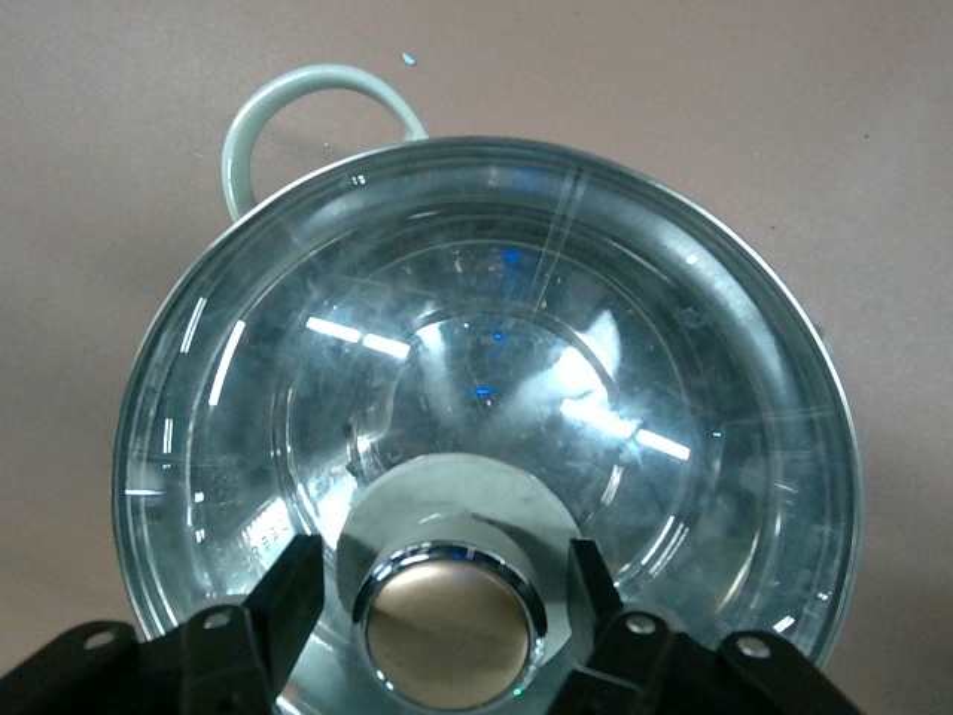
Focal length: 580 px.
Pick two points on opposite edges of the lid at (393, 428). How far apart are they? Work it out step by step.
Physical size ≈ 23.0 cm
Opposite edges: (115, 463), (835, 374)
Apparent size = √((835 - 115)² + (463 - 374)²) = 725 px
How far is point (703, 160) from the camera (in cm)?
29.5
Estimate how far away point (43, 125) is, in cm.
31.1
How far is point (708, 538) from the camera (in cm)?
23.0
